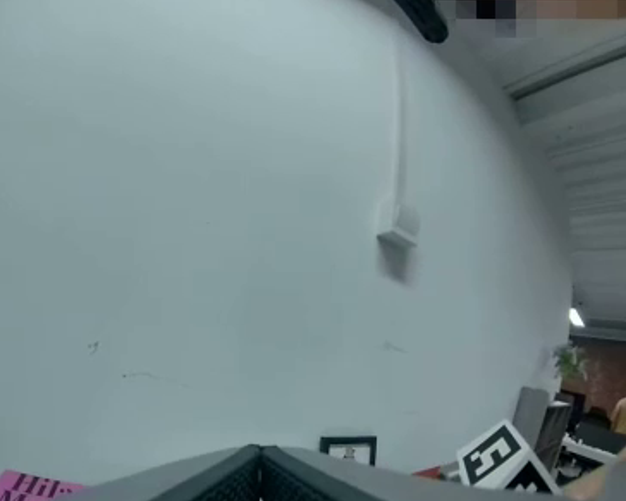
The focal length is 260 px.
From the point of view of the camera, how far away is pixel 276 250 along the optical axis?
1.527 ft

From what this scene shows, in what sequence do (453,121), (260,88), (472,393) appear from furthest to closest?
(453,121)
(472,393)
(260,88)

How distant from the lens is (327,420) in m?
0.457

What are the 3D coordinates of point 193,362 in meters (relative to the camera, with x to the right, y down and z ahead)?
(-0.189, 0.175, 0.356)

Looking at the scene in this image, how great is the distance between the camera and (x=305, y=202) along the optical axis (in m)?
0.514

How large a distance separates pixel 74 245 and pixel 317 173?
17.93 inches

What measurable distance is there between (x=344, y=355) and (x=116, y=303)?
434 millimetres

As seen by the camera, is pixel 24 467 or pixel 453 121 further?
pixel 453 121

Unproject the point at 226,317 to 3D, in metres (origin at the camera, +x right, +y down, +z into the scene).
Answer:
(-0.141, 0.107, 0.399)

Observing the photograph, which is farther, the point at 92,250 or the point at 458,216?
the point at 458,216

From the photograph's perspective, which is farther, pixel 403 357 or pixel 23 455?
pixel 403 357

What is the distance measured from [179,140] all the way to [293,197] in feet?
0.743

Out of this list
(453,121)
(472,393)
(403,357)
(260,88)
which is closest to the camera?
(260,88)

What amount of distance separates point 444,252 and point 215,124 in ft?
2.061

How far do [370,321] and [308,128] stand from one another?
0.421m

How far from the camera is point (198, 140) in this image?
43.4cm

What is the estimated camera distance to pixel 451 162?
810mm

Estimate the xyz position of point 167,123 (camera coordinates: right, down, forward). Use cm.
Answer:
(-23.9, -23.9, 41.2)

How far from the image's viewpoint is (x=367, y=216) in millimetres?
586

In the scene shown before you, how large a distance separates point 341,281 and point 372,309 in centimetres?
9.8

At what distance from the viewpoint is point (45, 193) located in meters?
0.290

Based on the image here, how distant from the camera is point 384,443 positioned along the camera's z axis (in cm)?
52.3

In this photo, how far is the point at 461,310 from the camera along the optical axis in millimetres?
728
